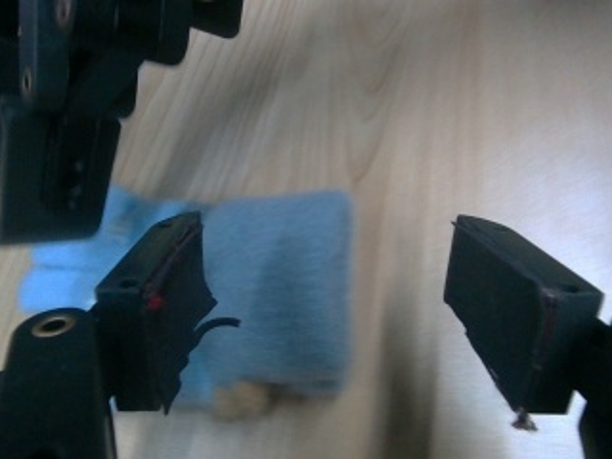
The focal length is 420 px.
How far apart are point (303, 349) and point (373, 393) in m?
0.026

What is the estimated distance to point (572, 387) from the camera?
7.4 cm

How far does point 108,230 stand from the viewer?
15.4 cm

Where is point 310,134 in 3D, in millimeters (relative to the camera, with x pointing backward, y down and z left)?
(-182, -41, -2)

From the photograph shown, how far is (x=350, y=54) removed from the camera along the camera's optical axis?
198 mm

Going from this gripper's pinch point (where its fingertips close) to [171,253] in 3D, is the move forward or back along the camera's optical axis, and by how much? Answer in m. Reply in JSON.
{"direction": "back", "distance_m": 0.030}

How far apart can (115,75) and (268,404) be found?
0.108m

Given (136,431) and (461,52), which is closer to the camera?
(136,431)

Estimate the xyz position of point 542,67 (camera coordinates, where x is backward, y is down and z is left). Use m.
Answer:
(-0.175, -0.067, -0.098)

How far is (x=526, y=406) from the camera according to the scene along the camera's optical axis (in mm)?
76

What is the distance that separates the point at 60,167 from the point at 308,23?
162 millimetres

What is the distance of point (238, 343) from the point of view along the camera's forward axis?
0.135m

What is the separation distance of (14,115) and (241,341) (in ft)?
0.293

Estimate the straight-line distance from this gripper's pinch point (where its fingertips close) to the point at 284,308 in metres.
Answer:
0.035

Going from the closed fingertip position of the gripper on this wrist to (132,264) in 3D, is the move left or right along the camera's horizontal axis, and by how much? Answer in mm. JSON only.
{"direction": "left", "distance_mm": 38}

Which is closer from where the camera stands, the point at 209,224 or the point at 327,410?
the point at 327,410

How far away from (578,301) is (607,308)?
0.080 meters

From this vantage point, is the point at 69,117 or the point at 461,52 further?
the point at 461,52

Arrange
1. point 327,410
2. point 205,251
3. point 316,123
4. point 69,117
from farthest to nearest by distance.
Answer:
point 316,123
point 205,251
point 327,410
point 69,117

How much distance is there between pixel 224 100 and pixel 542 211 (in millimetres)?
145

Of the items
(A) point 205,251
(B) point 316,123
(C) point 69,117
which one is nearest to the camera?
(C) point 69,117

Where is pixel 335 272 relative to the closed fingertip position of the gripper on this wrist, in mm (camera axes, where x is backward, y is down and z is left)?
(-33, 9, -5)

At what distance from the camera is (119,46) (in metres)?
0.076

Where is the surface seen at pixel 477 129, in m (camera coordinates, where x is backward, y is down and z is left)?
(-0.167, -0.040, -0.068)

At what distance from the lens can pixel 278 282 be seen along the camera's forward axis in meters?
0.143

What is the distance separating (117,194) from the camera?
0.529 ft

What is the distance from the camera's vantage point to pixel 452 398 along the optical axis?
12.7cm
